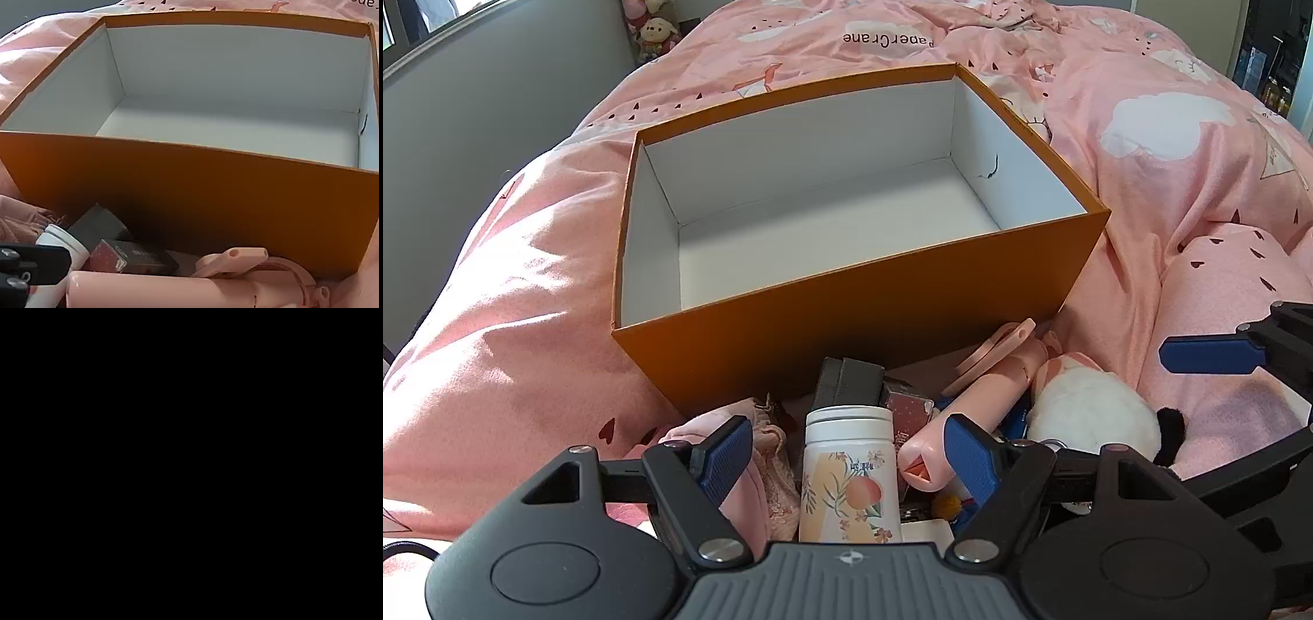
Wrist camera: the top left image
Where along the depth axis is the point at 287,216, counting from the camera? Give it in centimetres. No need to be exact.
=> 24 centimetres
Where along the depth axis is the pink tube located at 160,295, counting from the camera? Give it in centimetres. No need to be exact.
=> 22 centimetres
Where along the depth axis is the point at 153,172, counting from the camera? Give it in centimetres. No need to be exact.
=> 25 centimetres
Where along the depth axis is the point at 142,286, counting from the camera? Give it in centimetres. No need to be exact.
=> 22 centimetres
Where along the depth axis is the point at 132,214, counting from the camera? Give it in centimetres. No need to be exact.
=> 29 centimetres
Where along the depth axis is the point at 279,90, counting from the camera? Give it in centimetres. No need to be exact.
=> 43 centimetres
